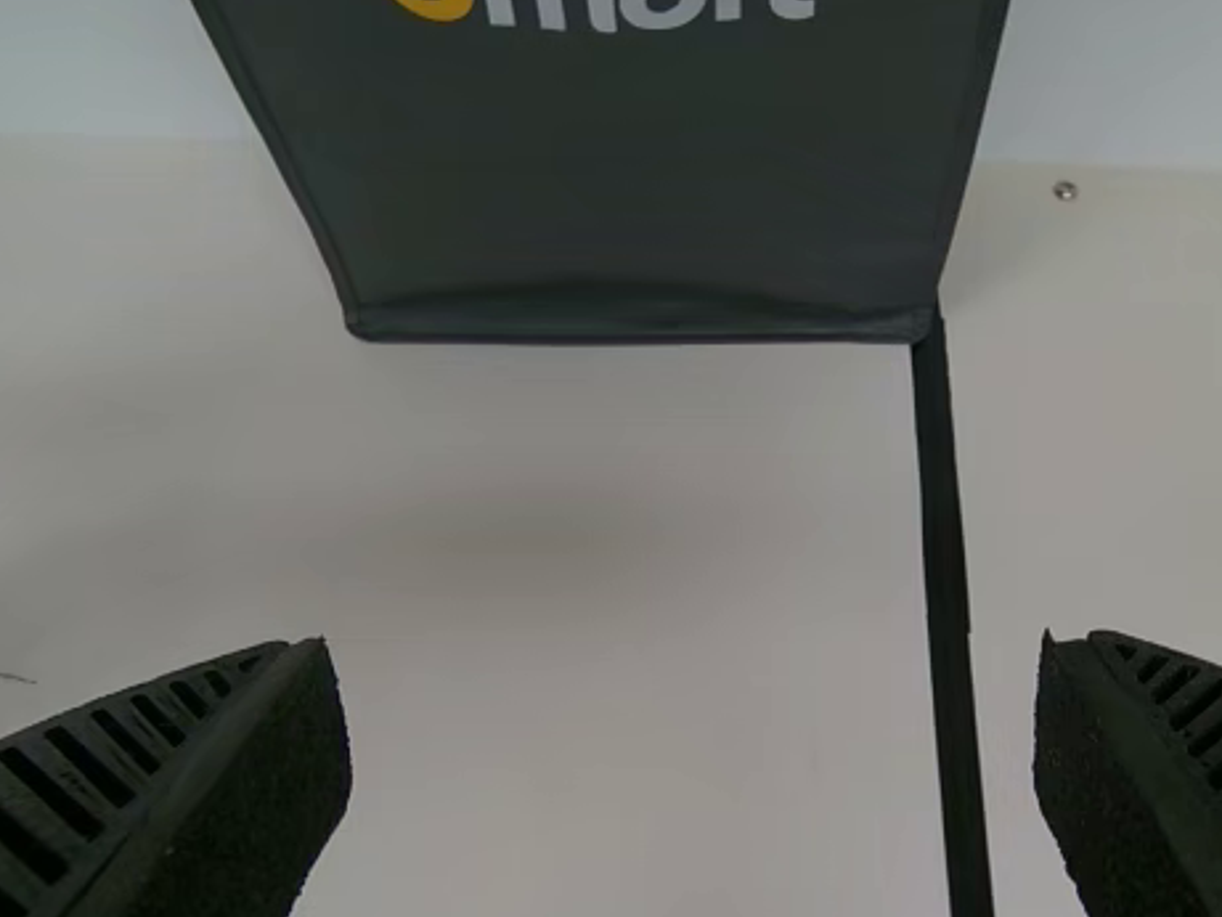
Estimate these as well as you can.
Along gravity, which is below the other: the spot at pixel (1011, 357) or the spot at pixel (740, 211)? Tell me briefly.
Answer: The one that's lower is the spot at pixel (1011, 357).
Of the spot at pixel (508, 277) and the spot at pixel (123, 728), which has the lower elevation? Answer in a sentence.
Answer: Of the spot at pixel (508, 277) and the spot at pixel (123, 728), the spot at pixel (508, 277) is lower.
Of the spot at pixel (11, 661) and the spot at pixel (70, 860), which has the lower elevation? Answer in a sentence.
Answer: Of the spot at pixel (11, 661) and the spot at pixel (70, 860), the spot at pixel (11, 661) is lower.
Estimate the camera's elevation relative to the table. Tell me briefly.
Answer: The lens's height over the table is 42.8 centimeters.
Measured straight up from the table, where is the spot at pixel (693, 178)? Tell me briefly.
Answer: The spot at pixel (693, 178) is 10.9 centimeters above the table.
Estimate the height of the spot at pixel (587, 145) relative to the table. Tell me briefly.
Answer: The spot at pixel (587, 145) is 12.6 centimeters above the table.
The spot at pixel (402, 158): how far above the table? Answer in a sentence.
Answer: Relative to the table, the height of the spot at pixel (402, 158) is 11.4 centimeters.
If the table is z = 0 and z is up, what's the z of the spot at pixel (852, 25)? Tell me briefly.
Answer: The spot at pixel (852, 25) is 18.0 centimeters above the table.
